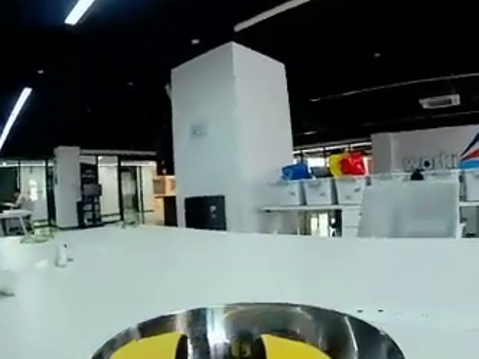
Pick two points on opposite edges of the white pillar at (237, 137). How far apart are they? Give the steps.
Physical span ≈ 139.5 cm
Opposite edges: (173, 137), (290, 137)
Span in the image = 290 - 173 = 117 px
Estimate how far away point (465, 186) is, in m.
1.596
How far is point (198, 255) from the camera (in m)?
0.906
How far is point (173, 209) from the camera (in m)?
3.898
